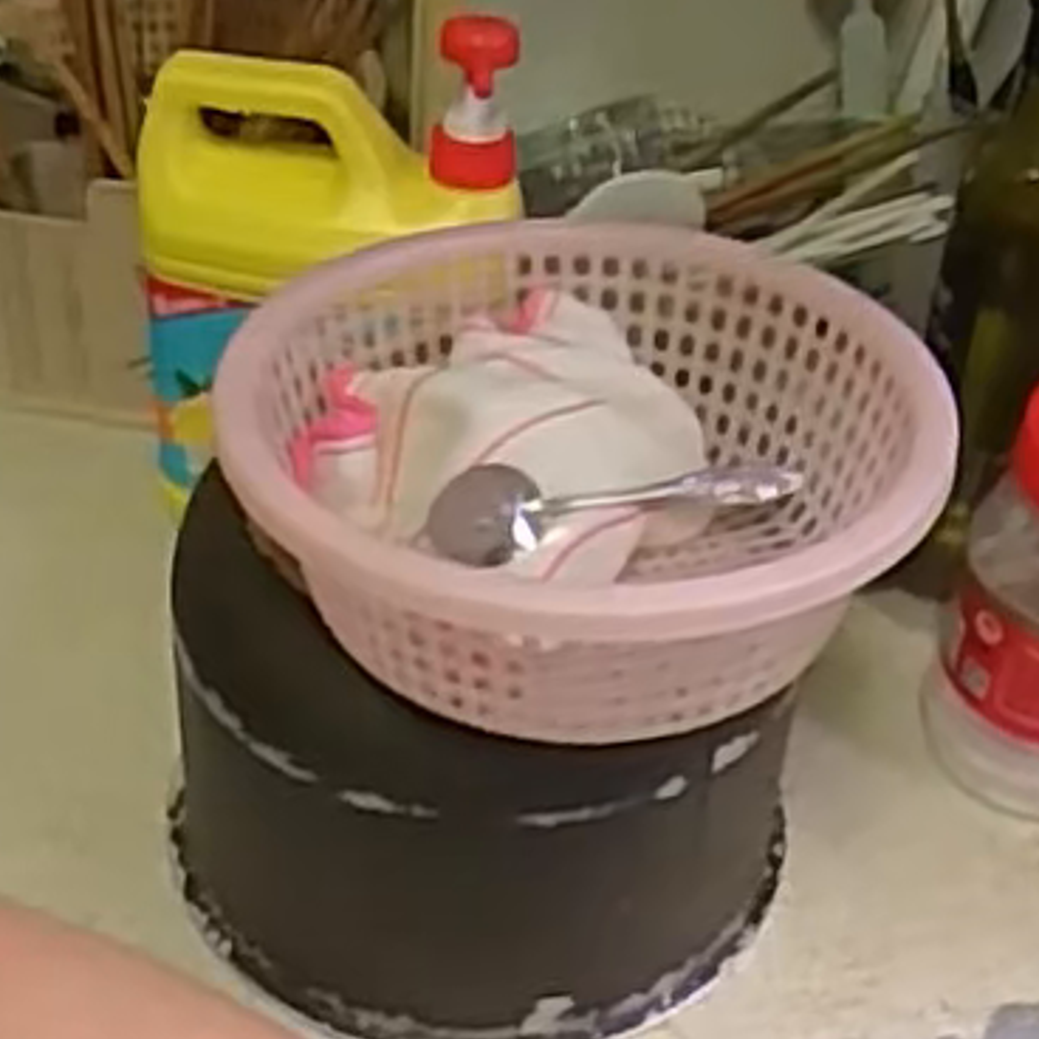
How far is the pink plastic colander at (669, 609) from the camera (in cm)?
52.9
